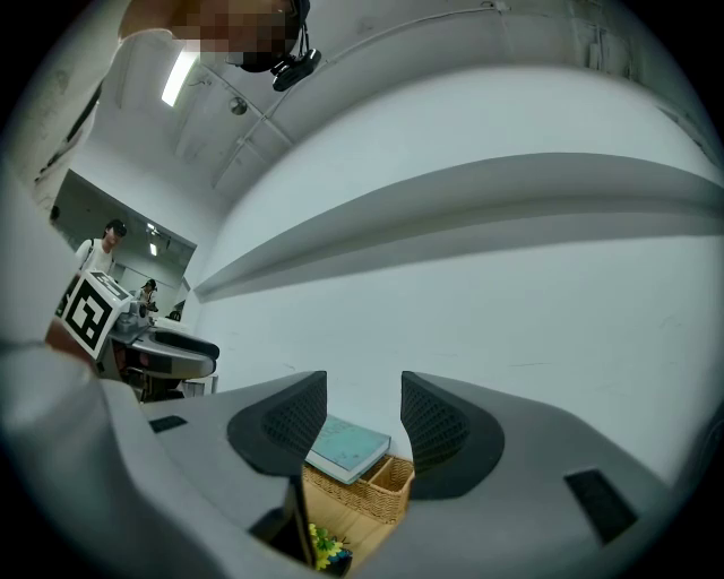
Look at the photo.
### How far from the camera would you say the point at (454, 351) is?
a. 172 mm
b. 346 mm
b

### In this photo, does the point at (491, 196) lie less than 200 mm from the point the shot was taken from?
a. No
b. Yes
a

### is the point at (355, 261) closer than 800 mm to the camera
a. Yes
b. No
a

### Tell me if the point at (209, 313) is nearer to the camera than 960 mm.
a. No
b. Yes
a

